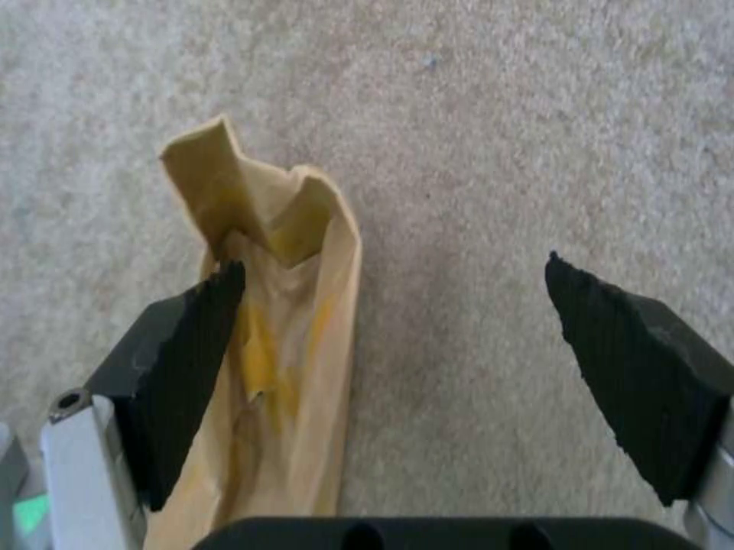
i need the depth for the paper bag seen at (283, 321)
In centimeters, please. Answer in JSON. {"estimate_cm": 17.8}
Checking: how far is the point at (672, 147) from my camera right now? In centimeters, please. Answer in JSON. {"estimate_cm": 16.9}
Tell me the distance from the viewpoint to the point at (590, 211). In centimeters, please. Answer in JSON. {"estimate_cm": 17.3}
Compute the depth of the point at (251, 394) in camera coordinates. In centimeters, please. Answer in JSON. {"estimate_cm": 16.7}
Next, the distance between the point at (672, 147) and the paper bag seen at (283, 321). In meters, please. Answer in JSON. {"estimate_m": 0.189}
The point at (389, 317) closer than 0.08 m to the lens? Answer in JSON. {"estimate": false}
